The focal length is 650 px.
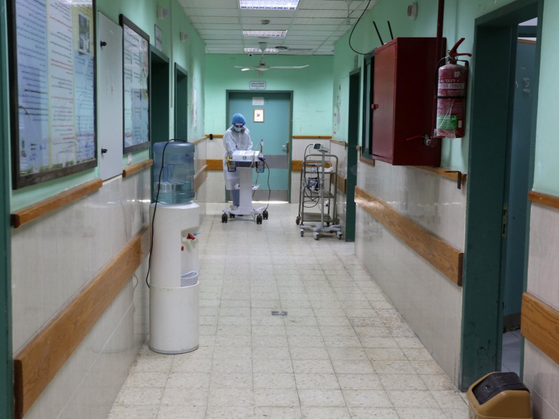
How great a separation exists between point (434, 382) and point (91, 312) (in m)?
2.24

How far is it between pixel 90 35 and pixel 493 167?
7.65 feet

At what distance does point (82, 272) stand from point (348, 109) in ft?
20.7

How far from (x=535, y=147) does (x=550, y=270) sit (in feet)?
1.74

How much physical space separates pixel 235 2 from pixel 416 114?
147 inches

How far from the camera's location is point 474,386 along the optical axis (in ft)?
9.66

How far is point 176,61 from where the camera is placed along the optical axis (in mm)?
6915

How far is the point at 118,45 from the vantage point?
12.3 ft

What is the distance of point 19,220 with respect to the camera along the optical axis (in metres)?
2.02

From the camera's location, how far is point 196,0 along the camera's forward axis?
7.09m

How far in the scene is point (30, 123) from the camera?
2.19m

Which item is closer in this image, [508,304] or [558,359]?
[558,359]

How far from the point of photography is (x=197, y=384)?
13.2 feet

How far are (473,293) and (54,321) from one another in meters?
2.45

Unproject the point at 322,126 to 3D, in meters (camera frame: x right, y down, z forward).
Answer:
(0.87, -1.67, 13.12)

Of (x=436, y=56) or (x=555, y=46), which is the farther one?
(x=436, y=56)

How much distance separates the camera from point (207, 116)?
504 inches

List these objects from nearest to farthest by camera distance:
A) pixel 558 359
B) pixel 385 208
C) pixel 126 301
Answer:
pixel 558 359 → pixel 126 301 → pixel 385 208

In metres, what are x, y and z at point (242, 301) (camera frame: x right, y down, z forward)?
(-0.34, 0.84, 5.90)

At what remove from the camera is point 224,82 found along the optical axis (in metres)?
12.8

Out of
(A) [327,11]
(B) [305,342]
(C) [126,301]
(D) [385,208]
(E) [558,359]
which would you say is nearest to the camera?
(E) [558,359]

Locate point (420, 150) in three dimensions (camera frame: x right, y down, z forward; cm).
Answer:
(94, -39, 433)

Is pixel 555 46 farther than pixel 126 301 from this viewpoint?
No
